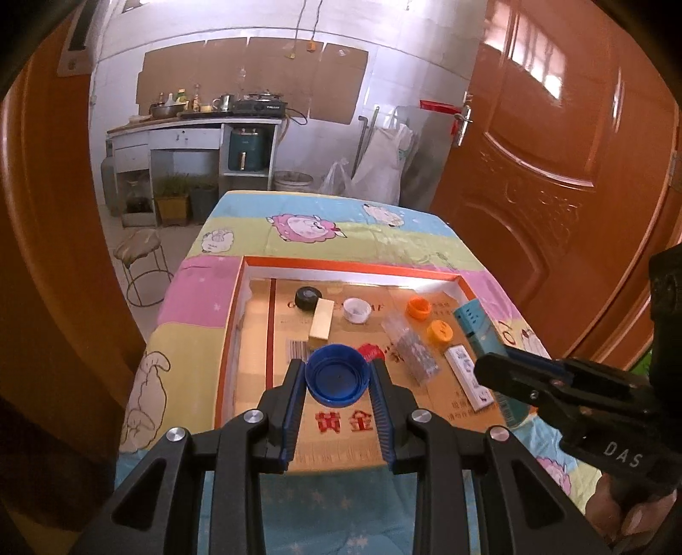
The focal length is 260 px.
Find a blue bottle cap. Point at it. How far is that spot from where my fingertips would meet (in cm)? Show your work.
Where the fingertips would meet: pixel (338, 366), depth ≈ 13.1 cm
Blue bottle cap: pixel (336, 379), depth ≈ 12.4 cm
Forward = object depth − fingertip depth = 12.4 − 13.1 = -0.7 cm
Right of the fingertips ≈ -0.1 cm
Down from the fingertips ≈ 0.5 cm
Distance = √(forward² + right² + down²) = √((-0.7)² + (-0.1)² + 0.5²) = 0.9 cm
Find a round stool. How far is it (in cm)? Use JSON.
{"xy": [138, 246], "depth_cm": 89.2}
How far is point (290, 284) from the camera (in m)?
0.31
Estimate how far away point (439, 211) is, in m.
1.01
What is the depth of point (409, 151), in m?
1.35
